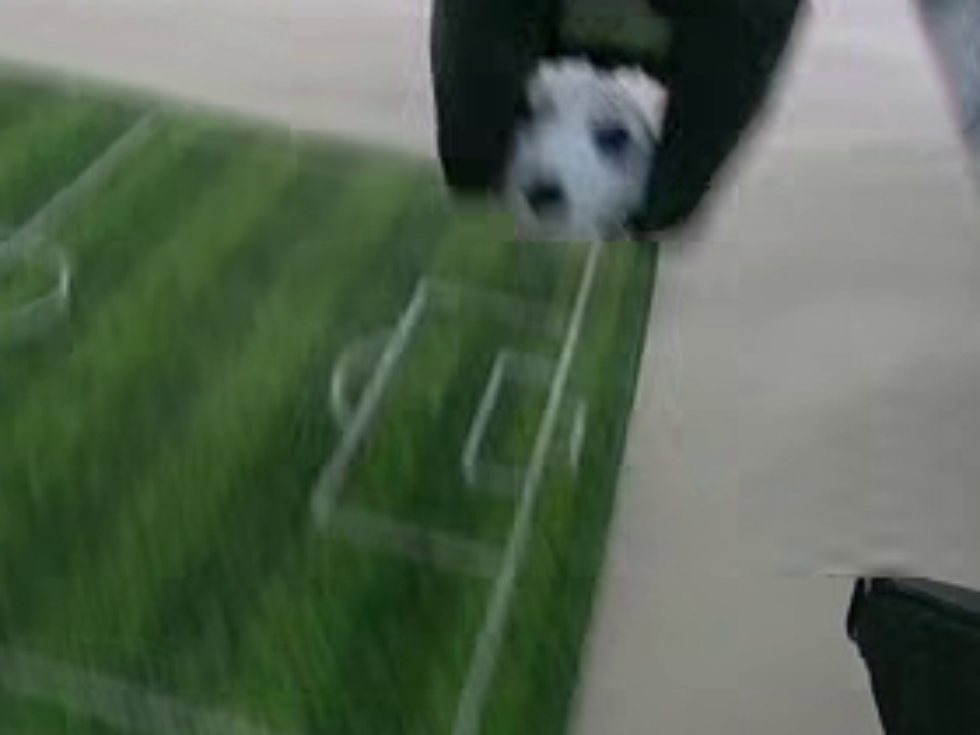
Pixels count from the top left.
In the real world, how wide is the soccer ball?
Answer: ~1.9 centimetres
